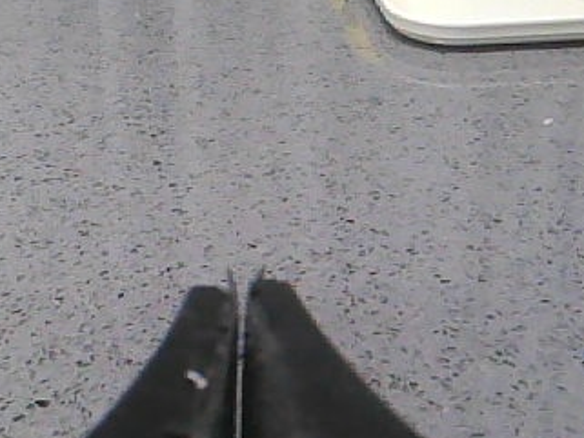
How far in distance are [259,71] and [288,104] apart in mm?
39

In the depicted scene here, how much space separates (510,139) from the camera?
327mm

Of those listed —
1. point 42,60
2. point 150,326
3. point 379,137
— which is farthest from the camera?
point 42,60

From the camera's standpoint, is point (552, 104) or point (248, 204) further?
point (552, 104)

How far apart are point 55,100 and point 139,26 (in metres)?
0.095

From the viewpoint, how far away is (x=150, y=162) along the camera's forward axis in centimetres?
31.7

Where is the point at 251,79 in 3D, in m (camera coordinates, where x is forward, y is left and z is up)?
(0.380, 0.017, 0.060)

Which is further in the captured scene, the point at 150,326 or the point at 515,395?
the point at 150,326

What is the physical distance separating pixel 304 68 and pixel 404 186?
11.3 cm

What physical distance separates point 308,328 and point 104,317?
0.146 m

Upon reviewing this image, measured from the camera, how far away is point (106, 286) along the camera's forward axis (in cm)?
25.3

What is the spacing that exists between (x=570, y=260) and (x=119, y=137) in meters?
0.167

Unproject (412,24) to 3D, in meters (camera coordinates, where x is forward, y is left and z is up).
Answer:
(0.403, -0.055, 0.088)

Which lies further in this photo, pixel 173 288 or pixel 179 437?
pixel 173 288

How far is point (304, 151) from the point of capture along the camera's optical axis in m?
0.321

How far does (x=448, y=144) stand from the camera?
0.323 m

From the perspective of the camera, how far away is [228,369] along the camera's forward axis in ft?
0.347

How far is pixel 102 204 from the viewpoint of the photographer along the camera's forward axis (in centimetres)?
29.1

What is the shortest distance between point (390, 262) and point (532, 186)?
2.59 inches

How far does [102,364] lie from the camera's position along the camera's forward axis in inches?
8.87

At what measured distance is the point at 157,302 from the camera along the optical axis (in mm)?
247

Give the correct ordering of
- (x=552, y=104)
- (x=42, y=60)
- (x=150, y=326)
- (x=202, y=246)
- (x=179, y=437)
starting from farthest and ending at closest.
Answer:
(x=42, y=60) > (x=552, y=104) > (x=202, y=246) > (x=150, y=326) > (x=179, y=437)

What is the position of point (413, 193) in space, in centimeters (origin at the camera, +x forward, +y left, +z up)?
(29.5, -4.0, 0.8)
